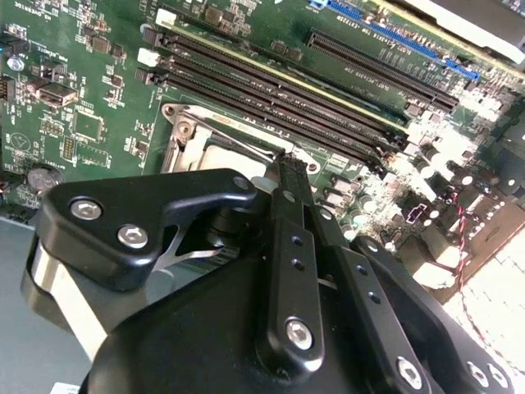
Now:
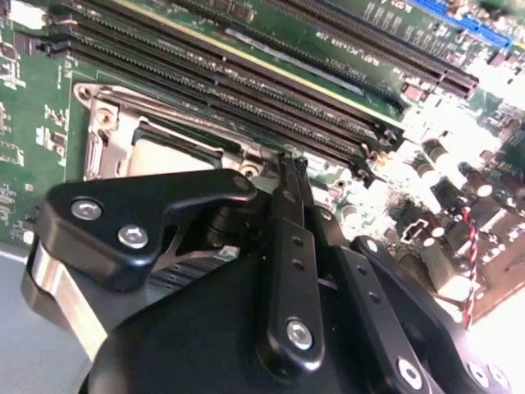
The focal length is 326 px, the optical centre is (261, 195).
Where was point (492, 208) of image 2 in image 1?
[473, 194]
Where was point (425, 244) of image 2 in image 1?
[424, 224]
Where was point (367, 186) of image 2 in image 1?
[381, 178]
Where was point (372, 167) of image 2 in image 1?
[384, 163]
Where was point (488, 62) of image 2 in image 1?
[464, 88]
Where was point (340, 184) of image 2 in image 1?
[359, 179]
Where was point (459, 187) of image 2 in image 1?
[449, 179]
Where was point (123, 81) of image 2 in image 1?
[200, 102]
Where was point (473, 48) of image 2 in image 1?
[454, 79]
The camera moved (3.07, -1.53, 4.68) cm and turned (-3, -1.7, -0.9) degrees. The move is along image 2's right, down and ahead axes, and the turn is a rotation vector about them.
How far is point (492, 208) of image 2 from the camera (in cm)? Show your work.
Match in image 1: (473, 194)
Lens distortion: small
Corrected for the turn = (473, 194) rotated by (3, 1.7, 0.9) degrees = (487, 180)
Disparity in y = 180 - 208 = -28 px
Pixels from centre = 180 - 195 = -15 px
Depth = (focal length * move down - pixels from centre * move ahead) / disparity = (326 * (-1.53) - (-15) * 4.68) / (-28) = (-498.78 - (-70.2)) / (-28) = -428.58 / (-28) = 15.3 cm
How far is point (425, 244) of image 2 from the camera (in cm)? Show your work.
Match in image 1: (424, 224)
Lens distortion: small
Corrected for the turn = (424, 224) rotated by (3, 1.7, 0.9) degrees = (435, 210)
Disparity in y = 210 - 244 = -34 px
Pixels from centre = 210 - 195 = 15 px
Depth = (focal length * move down - pixels from centre * move ahead) / disparity = (326 * (-1.53) - 15 * 4.68) / (-34) = (-498.78 - 70.2) / (-34) = -568.98 / (-34) = 16.7 cm
